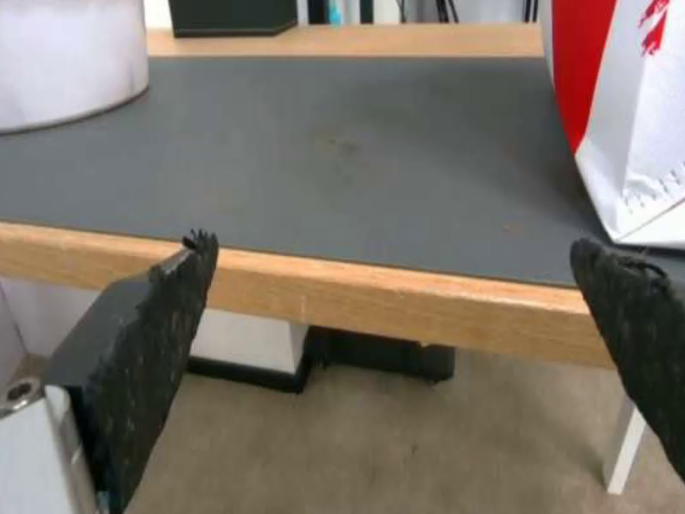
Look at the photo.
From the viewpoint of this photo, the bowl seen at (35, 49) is 361 millimeters away.
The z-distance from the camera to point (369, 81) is 476 millimeters.
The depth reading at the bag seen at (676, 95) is 177 millimeters.
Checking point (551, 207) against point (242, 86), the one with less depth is point (551, 207).
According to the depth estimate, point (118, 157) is 349 millimeters from the camera.
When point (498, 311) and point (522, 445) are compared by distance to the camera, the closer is point (498, 311).
